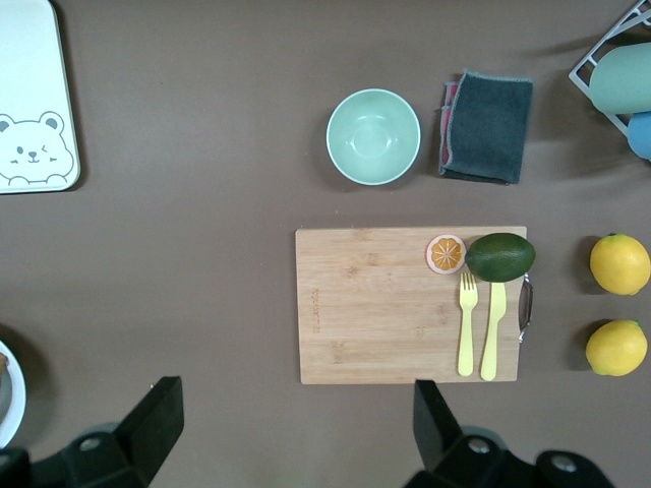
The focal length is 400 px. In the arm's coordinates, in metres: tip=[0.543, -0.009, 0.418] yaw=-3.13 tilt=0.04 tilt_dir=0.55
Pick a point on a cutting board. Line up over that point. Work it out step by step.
Cutting board: at (392, 305)
Spot straight below the gripper: (327, 248)
Offset right in the picture ≈ 0.093 m
Offset up in the picture ≈ -0.086 m
Picture right, in the arm's axes = (cos(yaw), sin(yaw)) = (cos(-3.13), sin(-3.13)) = (-1.000, -0.012)
Picture up, in the arm's axes = (-sin(yaw), cos(yaw)) = (0.012, -1.000)
Move = offset right · picture right + offset up · picture up = 0.093 · (-1.000, -0.012) + (-0.086) · (0.012, -1.000) = (-0.094, 0.085) m
Goal = tip + move = (0.543, -0.009) + (-0.094, 0.085) = (0.449, 0.076) m
Distance to move = √((-0.094)² + 0.085²) = 0.127 m
Lined up before moving (within 0.02 m)? 0.127 ≥ 0.02, so no
